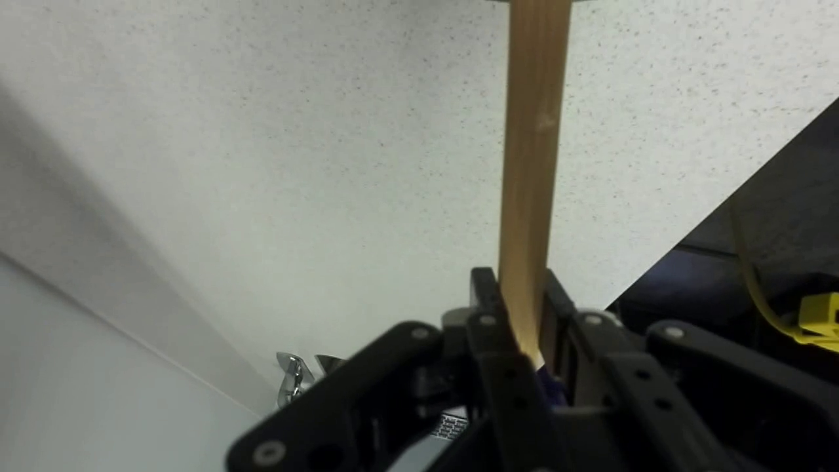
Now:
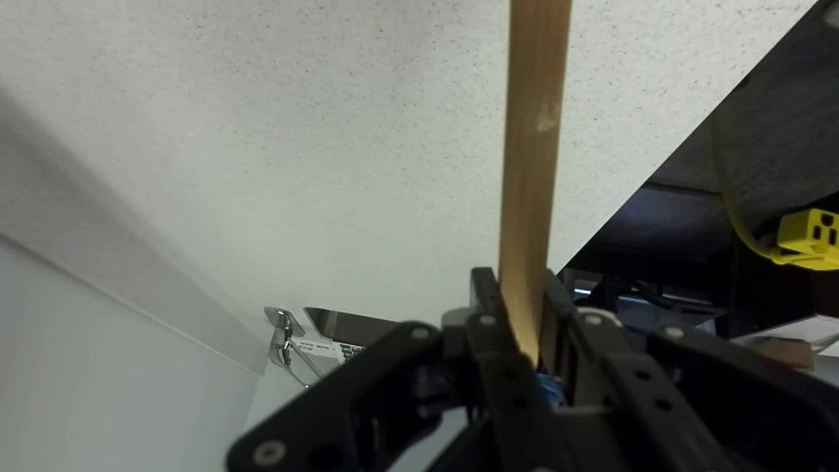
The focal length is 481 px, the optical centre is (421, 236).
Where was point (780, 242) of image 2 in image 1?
[801, 323]
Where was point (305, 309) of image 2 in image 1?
[317, 357]
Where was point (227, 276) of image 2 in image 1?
[242, 320]
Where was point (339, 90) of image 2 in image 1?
[366, 157]
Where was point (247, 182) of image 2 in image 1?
[271, 234]
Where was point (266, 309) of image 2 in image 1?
[278, 354]
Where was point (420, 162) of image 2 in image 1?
[440, 225]
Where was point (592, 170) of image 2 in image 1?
[610, 242]
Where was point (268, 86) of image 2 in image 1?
[300, 151]
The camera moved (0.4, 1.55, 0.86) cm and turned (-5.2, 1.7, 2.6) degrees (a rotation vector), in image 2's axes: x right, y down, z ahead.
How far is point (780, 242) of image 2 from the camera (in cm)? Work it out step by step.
Same point in image 1: (801, 323)
Lens distortion: small
With the camera's turn undone = (801, 323) rotated by (5.2, -1.7, -2.6) degrees = (777, 261)
Parallax in y = 261 − 242 = 19 px
Pixels from centre = 261 − 236 = 25 px
Depth = (focal length × move down − pixels from centre × move ahead) ÷ parallax = (481 × 1.55 − 25 × 0.86) ÷ 19 = (745.55 − 21.5) ÷ 19 = 724.05 ÷ 19 = 38.1 cm
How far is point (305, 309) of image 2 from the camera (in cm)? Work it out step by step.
Same point in image 1: (317, 357)
Lens distortion: small
With the camera's turn undone = (317, 357) rotated by (5.2, -1.7, -2.6) degrees = (309, 317)
Parallax in y = 317 − 309 = 8 px, too small to triangulate
Estimated depth ≈ 95.8 cm
